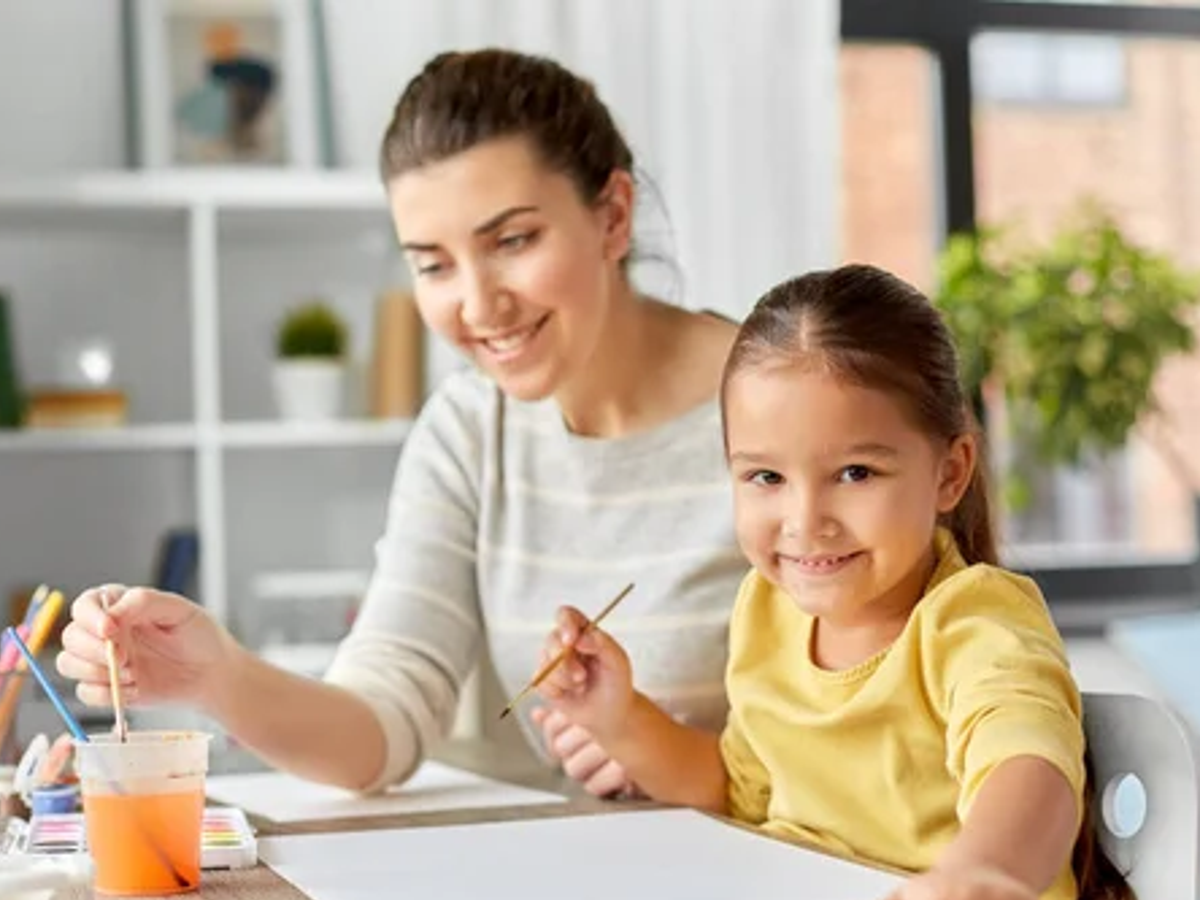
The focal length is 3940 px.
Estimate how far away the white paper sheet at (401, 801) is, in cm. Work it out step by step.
Edges: (250, 814), (566, 796)
Physical size ≈ 22.1 cm
Size in the image = sqrt((566 - 250)^2 + (814 - 796)^2) = 317 px
Distance from the camera = focal length * physical size / size in the image = 3940 * 22.1 / 317 = 274.7 cm
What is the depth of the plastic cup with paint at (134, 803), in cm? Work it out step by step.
Edges: (145, 731), (144, 895)
Physical size ≈ 9.6 cm
Size in the image = sqrt((145 - 144)^2 + (895 - 731)^2) = 164 px
Distance from the camera = focal length * physical size / size in the image = 3940 * 9.6 / 164 = 230.6 cm
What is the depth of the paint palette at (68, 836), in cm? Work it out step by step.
Edges: (14, 838), (256, 838)
Physical size ≈ 15.2 cm
Size in the image = 256 - 14 = 242 px
Distance from the camera = focal length * physical size / size in the image = 3940 * 15.2 / 242 = 247.5 cm
